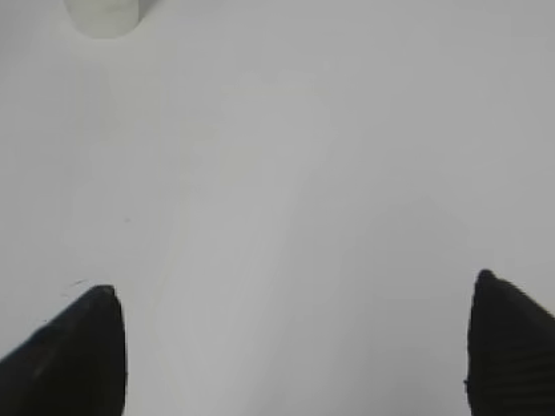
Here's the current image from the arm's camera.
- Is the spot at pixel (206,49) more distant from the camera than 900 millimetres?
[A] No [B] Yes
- [A]
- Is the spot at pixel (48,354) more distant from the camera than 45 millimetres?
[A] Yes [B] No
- [A]
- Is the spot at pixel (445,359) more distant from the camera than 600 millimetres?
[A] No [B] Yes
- [A]
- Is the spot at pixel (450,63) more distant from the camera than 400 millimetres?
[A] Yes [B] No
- [A]
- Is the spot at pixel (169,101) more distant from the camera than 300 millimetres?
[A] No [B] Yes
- [B]
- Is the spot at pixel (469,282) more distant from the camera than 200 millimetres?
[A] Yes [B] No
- [A]
